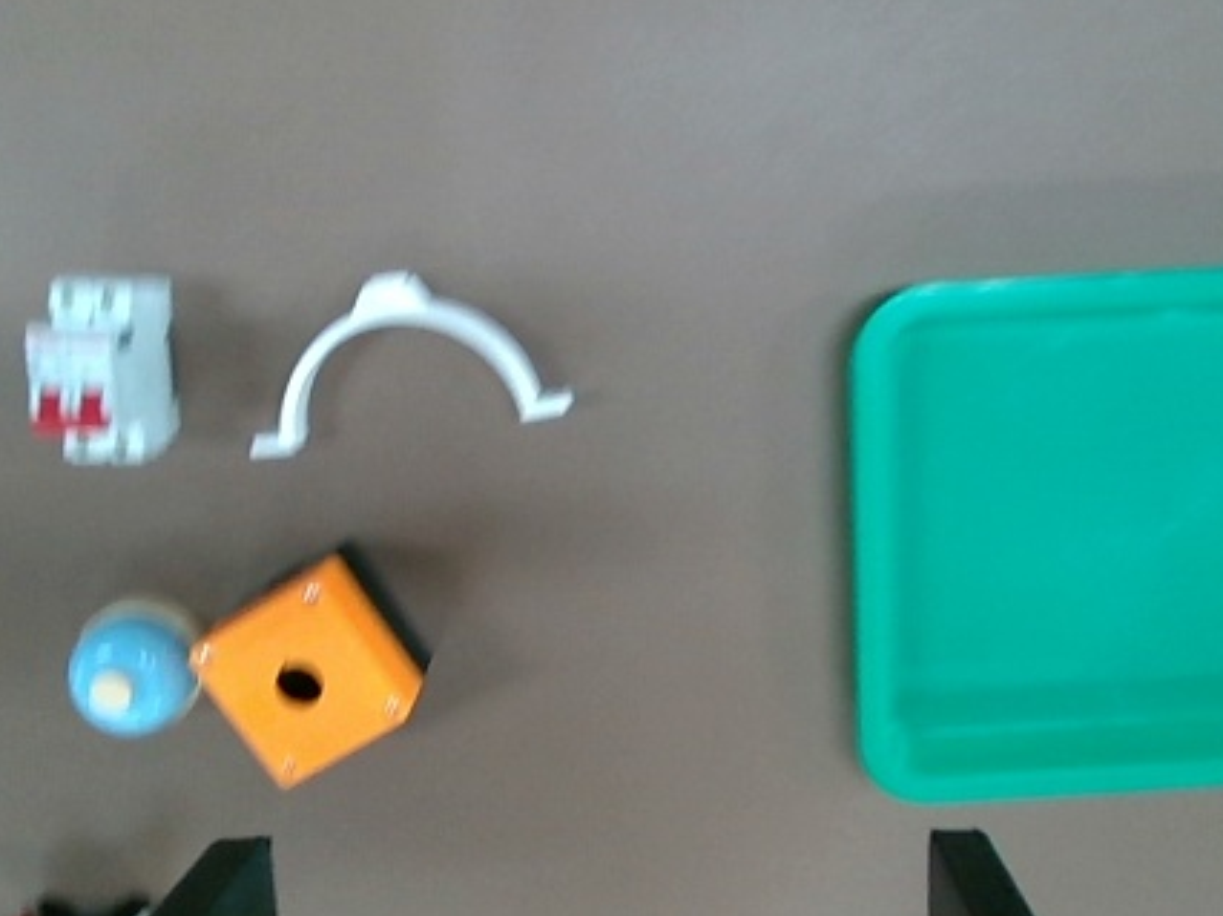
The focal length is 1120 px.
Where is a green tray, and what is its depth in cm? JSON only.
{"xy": [1195, 529], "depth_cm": 56.3}
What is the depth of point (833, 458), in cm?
55.0
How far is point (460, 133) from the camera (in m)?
0.51
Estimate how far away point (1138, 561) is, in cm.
56.6
